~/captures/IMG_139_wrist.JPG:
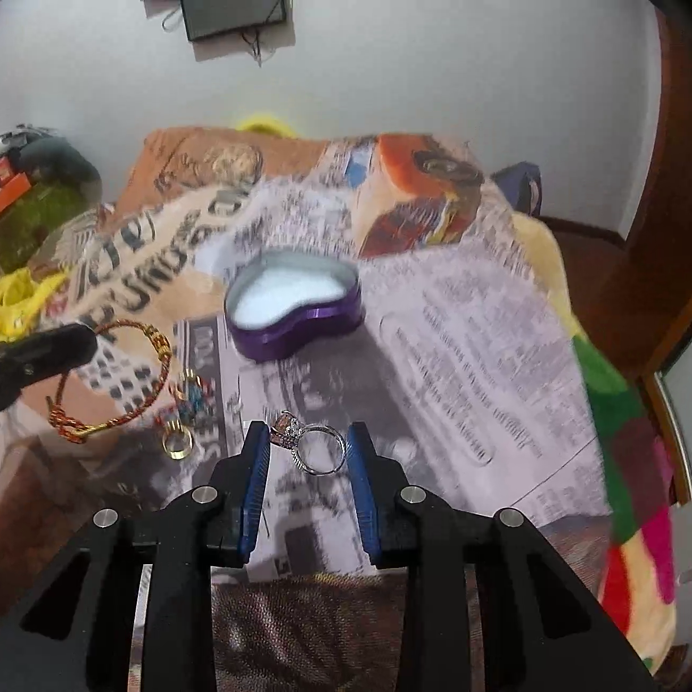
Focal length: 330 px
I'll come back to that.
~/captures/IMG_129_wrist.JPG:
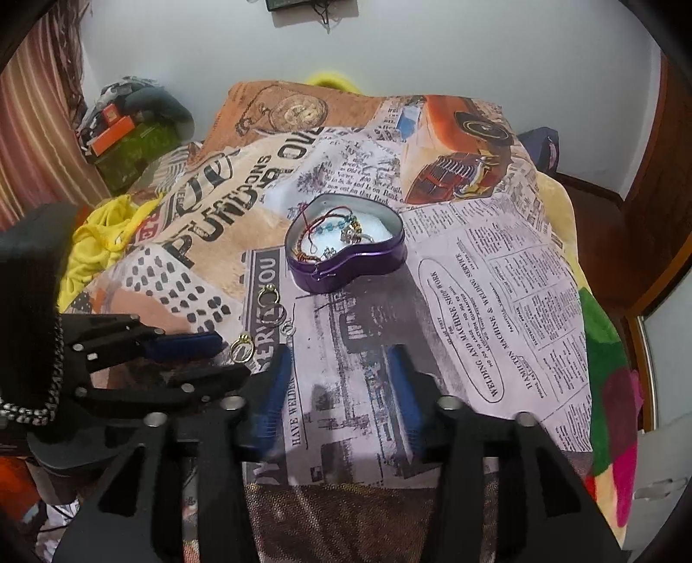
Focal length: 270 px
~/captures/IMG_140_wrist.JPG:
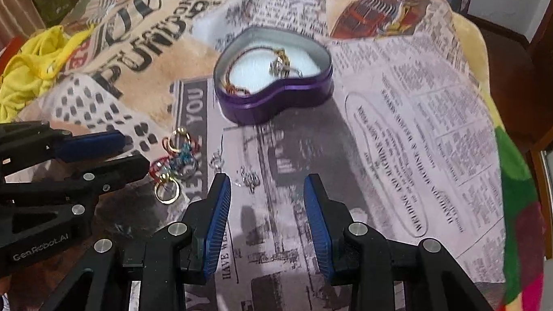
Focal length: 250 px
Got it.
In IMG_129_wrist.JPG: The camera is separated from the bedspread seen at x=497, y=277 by 19.6 cm.
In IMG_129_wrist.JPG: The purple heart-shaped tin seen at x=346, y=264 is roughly 10.1 cm across.
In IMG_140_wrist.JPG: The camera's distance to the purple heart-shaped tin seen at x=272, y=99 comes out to 19.5 cm.
